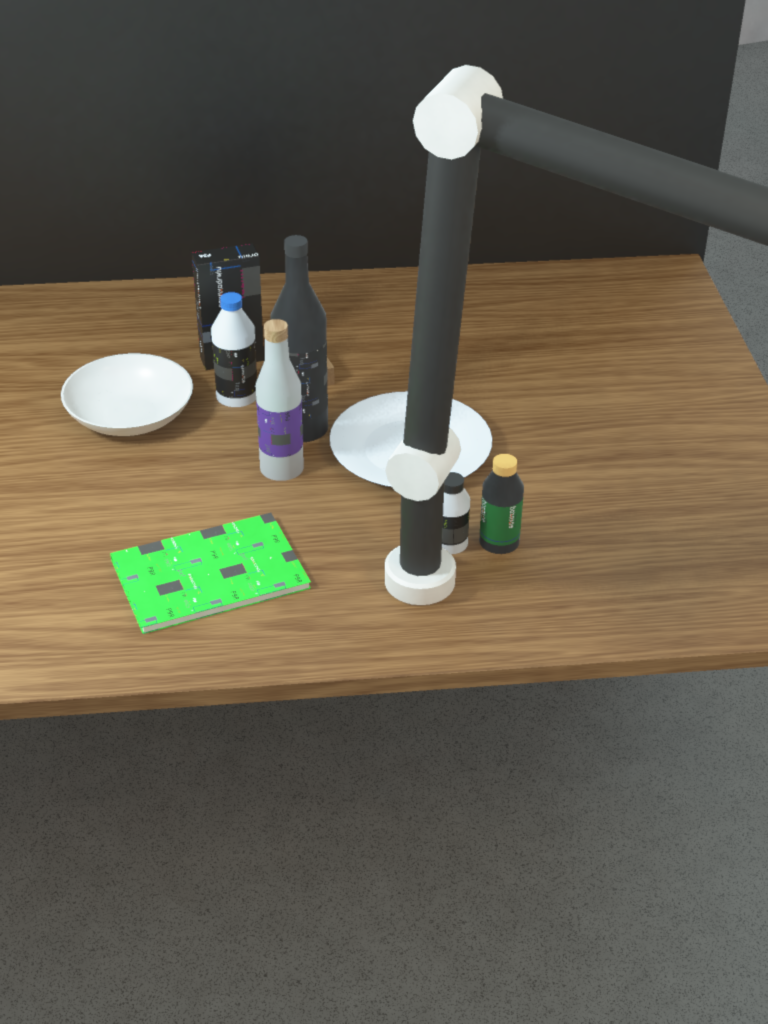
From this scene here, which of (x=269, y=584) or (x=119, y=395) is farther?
(x=119, y=395)

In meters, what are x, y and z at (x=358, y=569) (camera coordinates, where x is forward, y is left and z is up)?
(1.941, 0.033, -0.074)

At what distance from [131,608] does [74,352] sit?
0.595 metres

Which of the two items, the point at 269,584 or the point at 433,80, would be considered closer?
the point at 269,584

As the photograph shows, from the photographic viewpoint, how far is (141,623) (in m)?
1.843

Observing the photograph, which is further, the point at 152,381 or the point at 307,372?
the point at 152,381

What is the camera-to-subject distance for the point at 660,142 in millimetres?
2434

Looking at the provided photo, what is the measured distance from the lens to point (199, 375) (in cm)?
227.8

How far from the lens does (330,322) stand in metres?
2.396

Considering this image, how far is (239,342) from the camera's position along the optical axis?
7.045 ft

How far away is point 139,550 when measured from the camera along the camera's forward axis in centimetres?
194.8

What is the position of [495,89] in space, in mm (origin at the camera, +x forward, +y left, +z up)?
(1508, -111, 420)

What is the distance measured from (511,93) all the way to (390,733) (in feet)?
3.685

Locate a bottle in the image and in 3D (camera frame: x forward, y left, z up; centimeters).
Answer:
[455,514], at (192.3, -9.1, -0.3)

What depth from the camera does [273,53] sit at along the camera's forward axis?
2.275 m

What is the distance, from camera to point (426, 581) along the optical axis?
1871 mm

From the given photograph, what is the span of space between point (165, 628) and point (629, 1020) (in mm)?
983

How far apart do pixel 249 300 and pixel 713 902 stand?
3.959 feet
